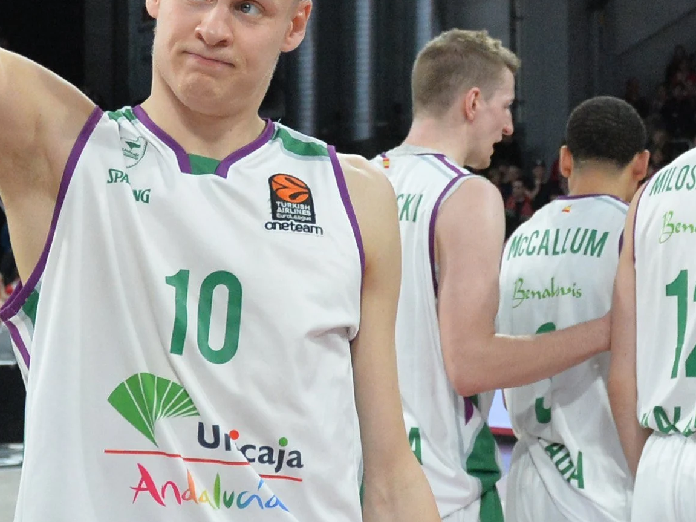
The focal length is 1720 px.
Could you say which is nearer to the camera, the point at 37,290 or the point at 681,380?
the point at 37,290

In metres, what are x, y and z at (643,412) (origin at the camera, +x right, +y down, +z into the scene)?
(0.63, 0.33, 3.66)

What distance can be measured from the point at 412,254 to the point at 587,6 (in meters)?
16.7

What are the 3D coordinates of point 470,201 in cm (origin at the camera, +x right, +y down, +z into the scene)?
(27, -13, 380)

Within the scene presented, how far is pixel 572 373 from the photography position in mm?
4093

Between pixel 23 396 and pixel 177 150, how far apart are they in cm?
1541

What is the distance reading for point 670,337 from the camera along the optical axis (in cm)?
358

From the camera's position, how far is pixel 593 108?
13.6 feet

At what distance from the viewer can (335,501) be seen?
2146 millimetres

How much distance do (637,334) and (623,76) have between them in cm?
1697

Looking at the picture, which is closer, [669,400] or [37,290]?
[37,290]

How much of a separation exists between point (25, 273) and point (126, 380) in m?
0.20

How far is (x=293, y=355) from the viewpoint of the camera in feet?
6.94

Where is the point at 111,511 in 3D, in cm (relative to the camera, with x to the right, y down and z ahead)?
(-26, 29, 207)

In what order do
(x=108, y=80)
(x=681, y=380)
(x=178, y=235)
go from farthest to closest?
1. (x=108, y=80)
2. (x=681, y=380)
3. (x=178, y=235)

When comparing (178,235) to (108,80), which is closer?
(178,235)

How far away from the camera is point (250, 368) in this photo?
2.10 meters

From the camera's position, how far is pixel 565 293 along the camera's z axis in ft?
13.5

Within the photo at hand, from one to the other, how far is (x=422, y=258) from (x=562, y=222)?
50cm

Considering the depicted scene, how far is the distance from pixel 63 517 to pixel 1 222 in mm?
25210

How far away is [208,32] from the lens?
6.99 feet

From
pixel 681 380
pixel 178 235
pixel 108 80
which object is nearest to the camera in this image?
pixel 178 235

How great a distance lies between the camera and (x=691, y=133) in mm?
18722
